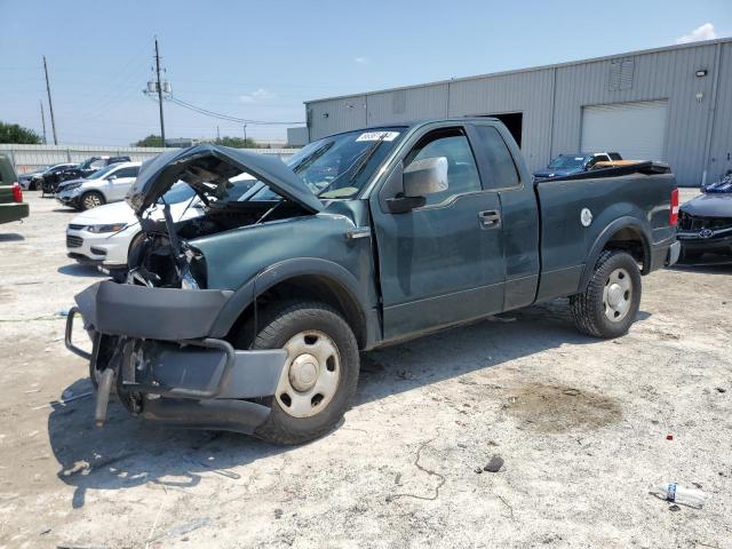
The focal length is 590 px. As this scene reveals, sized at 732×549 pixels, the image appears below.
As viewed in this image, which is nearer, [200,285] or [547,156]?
[200,285]

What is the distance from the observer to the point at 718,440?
3654 millimetres

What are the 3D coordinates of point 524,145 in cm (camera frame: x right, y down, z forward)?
(926, -752, 3453)

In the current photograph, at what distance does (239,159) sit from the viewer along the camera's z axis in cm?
347

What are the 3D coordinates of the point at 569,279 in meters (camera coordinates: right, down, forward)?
(1.78, 0.05, 5.17)

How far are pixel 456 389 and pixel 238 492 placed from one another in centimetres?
194

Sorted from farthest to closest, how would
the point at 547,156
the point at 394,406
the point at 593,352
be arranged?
the point at 547,156 → the point at 593,352 → the point at 394,406

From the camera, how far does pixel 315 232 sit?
3.62m

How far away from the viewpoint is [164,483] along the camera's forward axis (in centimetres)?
327

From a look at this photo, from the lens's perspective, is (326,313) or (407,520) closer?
(407,520)

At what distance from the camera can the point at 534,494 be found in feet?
10.2

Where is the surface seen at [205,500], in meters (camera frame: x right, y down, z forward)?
(-0.84, 1.19, 3.11)

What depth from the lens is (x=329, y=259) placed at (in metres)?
3.64

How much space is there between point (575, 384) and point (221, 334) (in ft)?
9.28

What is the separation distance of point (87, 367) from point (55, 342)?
3.12ft

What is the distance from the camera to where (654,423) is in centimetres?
390

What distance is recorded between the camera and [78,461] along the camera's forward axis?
11.5ft

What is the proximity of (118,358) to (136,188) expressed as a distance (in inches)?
43.6

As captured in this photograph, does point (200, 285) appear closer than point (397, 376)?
Yes

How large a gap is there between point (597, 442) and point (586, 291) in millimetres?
2030

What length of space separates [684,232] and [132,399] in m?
8.56

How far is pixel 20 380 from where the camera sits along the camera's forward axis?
15.9ft

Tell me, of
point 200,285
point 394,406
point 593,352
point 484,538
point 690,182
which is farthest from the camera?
point 690,182
